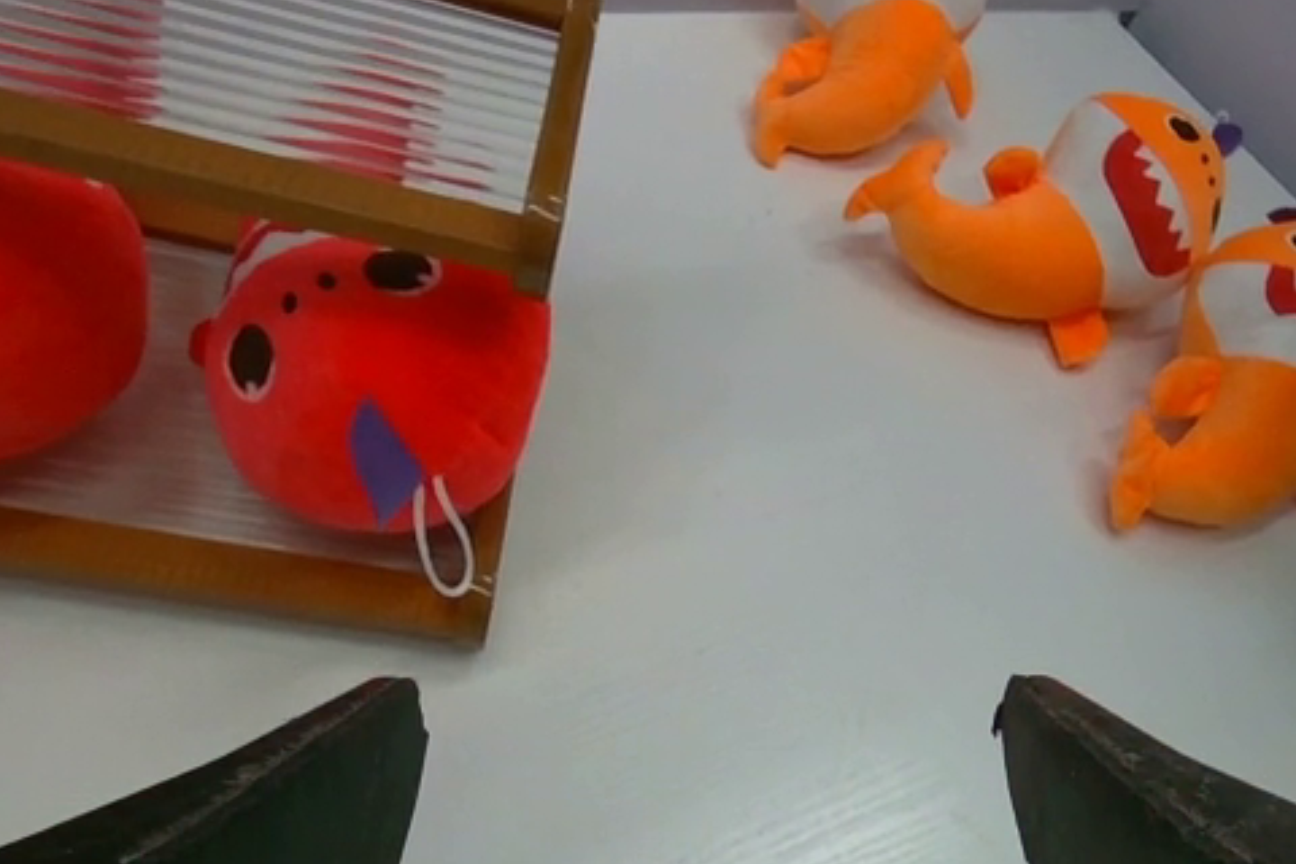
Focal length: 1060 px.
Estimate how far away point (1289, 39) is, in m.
0.823
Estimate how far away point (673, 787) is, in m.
0.387
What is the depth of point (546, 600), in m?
0.415
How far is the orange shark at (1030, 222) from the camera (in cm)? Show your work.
Physical size ≈ 15.4 cm
Opposite edges: (963, 304), (1135, 96)
Size in the image = √((1135 − 963)² + (304 − 96)²) = 270 px
Distance from the camera = focal length × physical size ÷ size in the image = 1060 × 15.4 ÷ 270 = 60.5 cm
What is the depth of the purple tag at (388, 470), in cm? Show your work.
Physical size ≈ 3.3 cm
Opposite edges: (362, 403), (404, 509)
Size in the image = √((404 − 362)² + (509 − 403)²) = 114 px
Distance from the camera = focal length × physical size ÷ size in the image = 1060 × 3.3 ÷ 114 = 30.7 cm
